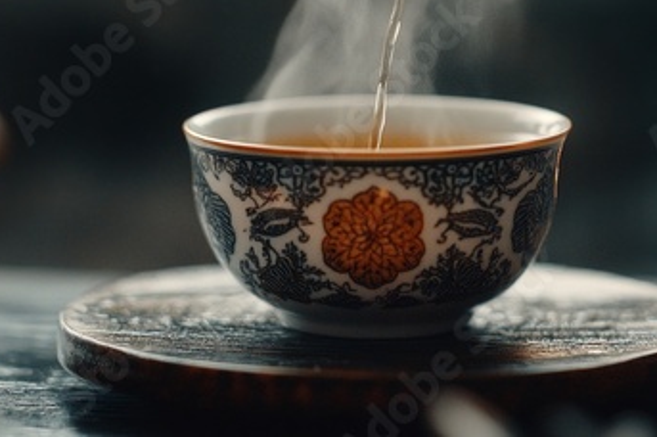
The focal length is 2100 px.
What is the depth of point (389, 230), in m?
0.48
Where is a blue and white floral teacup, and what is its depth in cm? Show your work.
Position in the image: (376, 204)
Opposite edges: (196, 207), (552, 204)
Size in pixels = sqrt((552 - 196)^2 + (207 - 204)^2) = 356 px
Actual size ≈ 8.3 cm
Distance = focal length * actual size / size in pixels = 2100 * 8.3 / 356 = 49.0 cm
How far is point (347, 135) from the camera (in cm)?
56.1
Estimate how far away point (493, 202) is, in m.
0.49
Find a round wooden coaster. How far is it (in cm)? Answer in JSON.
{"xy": [357, 374], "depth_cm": 45.8}
